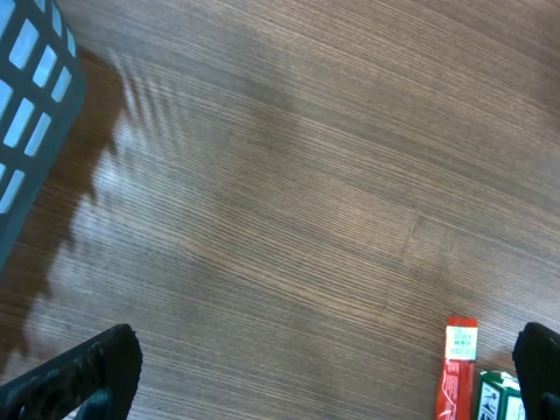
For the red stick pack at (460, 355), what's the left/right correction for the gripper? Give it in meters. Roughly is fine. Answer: right: 0.10 meters
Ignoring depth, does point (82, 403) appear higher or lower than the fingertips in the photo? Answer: lower
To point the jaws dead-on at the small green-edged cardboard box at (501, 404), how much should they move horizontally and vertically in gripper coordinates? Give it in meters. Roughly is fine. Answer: right: 0.13 meters; down: 0.17 meters
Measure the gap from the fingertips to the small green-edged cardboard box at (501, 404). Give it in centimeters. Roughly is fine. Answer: 24 centimeters
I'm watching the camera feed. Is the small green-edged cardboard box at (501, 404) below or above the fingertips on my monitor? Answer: below
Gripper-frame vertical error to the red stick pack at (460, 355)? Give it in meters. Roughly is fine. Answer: down: 0.16 meters
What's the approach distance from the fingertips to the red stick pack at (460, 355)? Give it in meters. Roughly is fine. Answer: 0.15 meters
